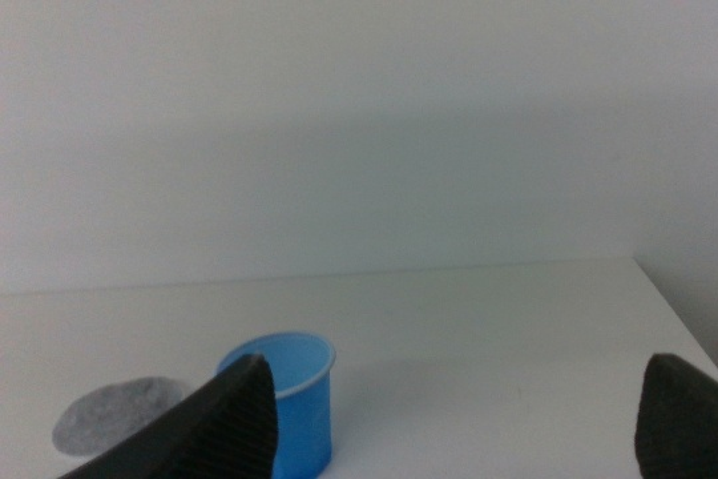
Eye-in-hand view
Which way must you shift to be aligned with the cup at pixel (299,354): left or right? Answer in JSON.
Answer: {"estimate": "left"}
What distance separates the cup at pixel (299,354) from the camera (centimetres)? Answer in JSON.
Answer: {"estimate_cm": 38.6}
